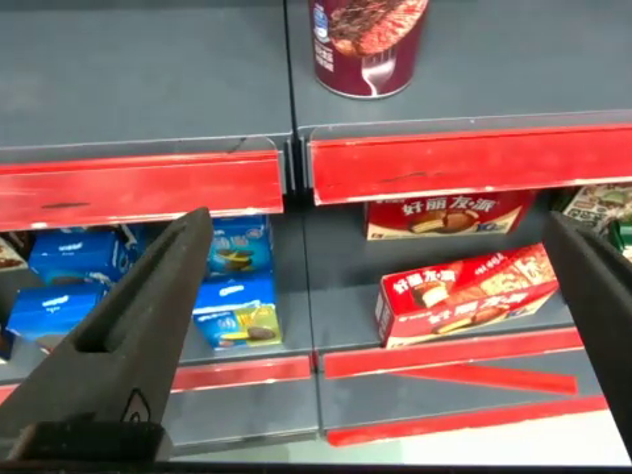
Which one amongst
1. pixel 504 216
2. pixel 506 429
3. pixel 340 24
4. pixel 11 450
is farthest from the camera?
pixel 506 429

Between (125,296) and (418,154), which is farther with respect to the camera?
(418,154)

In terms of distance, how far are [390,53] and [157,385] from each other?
0.666 feet

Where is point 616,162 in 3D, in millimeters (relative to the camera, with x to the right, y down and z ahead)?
(186, -46, 253)

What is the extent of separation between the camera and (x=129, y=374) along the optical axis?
0.078 m

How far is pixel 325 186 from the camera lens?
9.92 inches

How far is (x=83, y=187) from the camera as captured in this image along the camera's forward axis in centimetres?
24.3

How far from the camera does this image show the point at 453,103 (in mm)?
250

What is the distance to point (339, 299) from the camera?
22.07 inches

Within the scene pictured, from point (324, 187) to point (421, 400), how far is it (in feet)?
2.160

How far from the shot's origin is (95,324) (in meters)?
0.084

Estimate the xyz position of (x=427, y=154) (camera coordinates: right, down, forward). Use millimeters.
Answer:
(64, -48, 246)

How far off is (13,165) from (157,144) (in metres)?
0.072

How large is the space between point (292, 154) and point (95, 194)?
0.110 m

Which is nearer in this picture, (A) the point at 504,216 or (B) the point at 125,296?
(B) the point at 125,296

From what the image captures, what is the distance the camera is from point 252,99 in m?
0.271

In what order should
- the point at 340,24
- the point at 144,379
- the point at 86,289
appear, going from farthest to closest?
the point at 86,289, the point at 340,24, the point at 144,379

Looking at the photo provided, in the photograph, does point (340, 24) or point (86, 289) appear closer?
point (340, 24)

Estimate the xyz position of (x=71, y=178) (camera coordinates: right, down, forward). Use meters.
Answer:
(-0.129, -0.031, 0.240)

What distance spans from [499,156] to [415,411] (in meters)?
0.650

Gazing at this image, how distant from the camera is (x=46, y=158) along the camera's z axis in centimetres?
25.1

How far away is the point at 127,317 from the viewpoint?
0.285 feet

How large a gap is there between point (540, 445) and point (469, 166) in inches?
31.10
